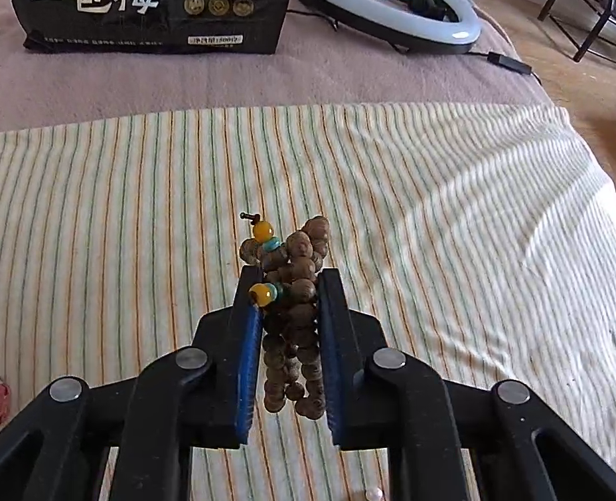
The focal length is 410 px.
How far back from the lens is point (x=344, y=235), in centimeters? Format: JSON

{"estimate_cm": 25.5}

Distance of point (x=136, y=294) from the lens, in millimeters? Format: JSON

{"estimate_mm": 206}

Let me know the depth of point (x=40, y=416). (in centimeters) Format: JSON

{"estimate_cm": 6.1}

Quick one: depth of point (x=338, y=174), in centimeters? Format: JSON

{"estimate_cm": 27.7}

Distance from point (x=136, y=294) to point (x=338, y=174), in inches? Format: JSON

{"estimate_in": 6.1}

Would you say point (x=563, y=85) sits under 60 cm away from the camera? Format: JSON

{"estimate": false}

